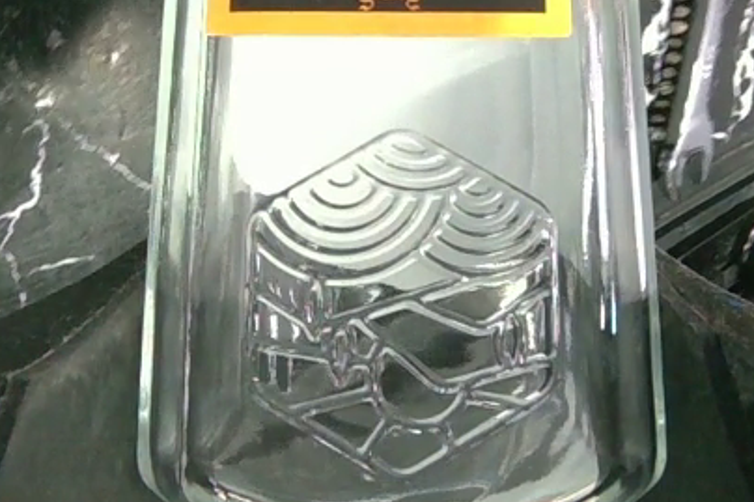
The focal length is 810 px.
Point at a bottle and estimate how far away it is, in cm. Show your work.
Pixel: (400, 377)
Edge pixels: (159, 130), (644, 130)
Apparent size = 644 - 159 = 485 px
Real size ≈ 6.1 cm
Distance = focal length · real size / apparent size = 810 · 6.1 / 485 = 10.2 cm
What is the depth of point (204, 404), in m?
0.096
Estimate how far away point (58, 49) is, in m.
0.192
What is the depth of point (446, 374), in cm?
9.6
